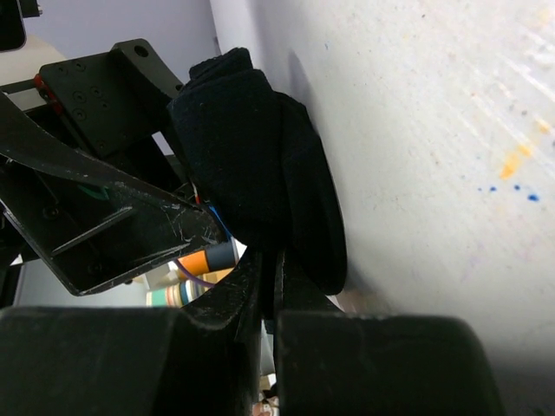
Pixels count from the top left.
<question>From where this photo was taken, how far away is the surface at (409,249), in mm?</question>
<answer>69 millimetres.</answer>
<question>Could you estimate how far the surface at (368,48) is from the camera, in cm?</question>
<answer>6.4 centimetres.</answer>
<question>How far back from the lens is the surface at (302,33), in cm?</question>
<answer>10.3 centimetres.</answer>
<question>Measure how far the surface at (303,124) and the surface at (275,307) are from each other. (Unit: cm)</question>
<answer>6.5 centimetres.</answer>
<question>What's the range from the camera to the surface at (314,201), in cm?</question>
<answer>11.8 centimetres.</answer>
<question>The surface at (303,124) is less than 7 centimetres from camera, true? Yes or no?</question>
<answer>No.</answer>
